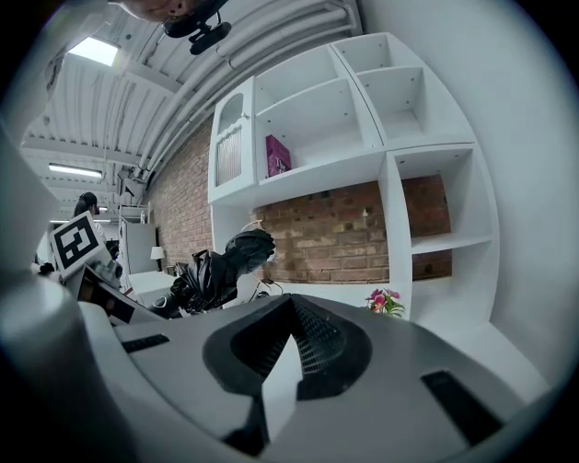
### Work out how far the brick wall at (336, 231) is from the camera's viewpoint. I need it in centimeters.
65.8 cm

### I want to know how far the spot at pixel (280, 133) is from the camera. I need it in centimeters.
60.4 cm

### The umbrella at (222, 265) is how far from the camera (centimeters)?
21.1 cm

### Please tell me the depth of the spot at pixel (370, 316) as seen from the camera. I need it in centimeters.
6.3 cm

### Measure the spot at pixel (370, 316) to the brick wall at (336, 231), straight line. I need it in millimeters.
625 mm

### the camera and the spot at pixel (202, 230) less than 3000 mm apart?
yes

